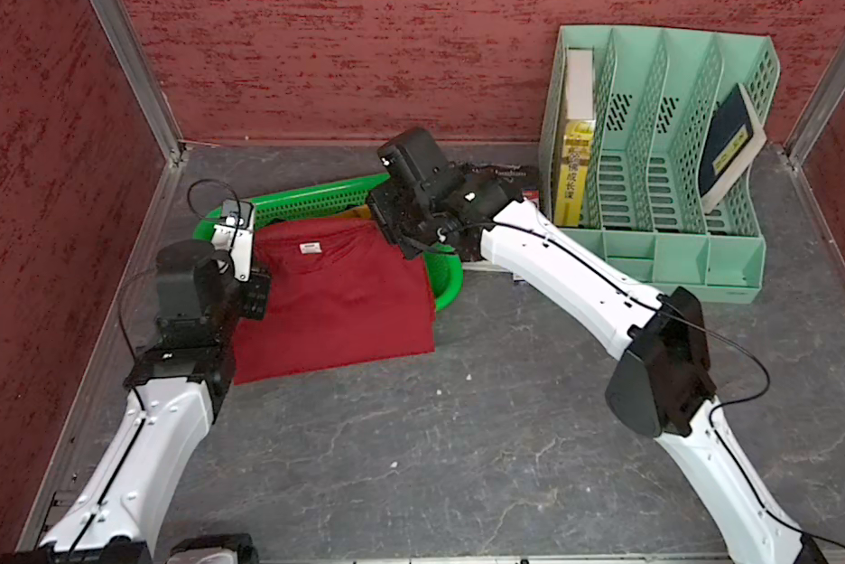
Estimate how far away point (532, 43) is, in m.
1.088
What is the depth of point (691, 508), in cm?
83.3
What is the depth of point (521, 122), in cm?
122.9
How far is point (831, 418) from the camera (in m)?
0.912
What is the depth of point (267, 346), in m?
0.867
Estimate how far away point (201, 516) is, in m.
0.820
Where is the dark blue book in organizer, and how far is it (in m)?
(734, 136), 1.048 m
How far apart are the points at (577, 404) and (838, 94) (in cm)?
72.4
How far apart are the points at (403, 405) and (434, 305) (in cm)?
15.0
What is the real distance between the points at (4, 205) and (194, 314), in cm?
36.3
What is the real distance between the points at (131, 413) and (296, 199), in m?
0.525
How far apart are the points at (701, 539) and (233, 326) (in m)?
0.625
